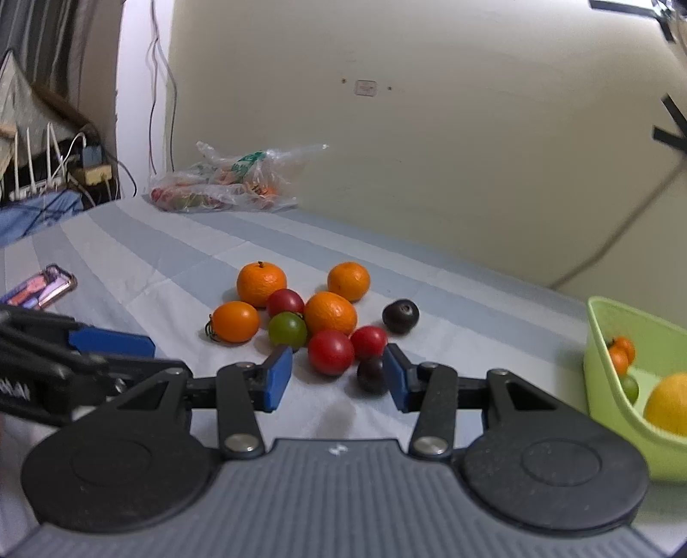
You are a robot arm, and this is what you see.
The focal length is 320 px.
What's the 3D distance the light green basket at 601,343 to the green tomato at 287,330, in inches? Answer in JSON.
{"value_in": 8.3}
What's the 3D distance point 275,385 to point 74,219, in inches? Answer in JSON.
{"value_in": 22.4}
What's the 3D distance point 186,222 to point 578,155, in inches? Answer in JSON.
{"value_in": 21.0}
What's the 3D distance point 481,189 to point 479,384, in inches? Answer in JSON.
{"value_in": 14.1}
How far does the camera sit from the light green basket at 601,343, in inches? Answer in JSON.
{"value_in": 6.0}
Tell me the depth offset from point 275,385 to the green tomato at 287,330. (Unit: inches) Answer in JSON.
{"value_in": 4.3}
If I'm looking through this camera, how far away is point 186,222, in inches? Answer in JSON.
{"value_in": 17.0}
